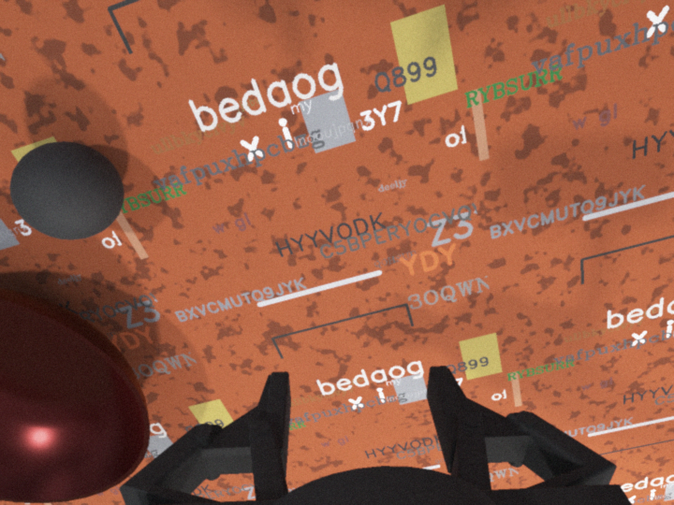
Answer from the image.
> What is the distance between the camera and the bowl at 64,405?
287mm
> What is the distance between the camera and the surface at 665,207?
230mm
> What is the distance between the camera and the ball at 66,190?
176mm
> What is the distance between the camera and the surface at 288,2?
180mm
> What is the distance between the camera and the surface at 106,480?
270mm
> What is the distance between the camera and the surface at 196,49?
187mm
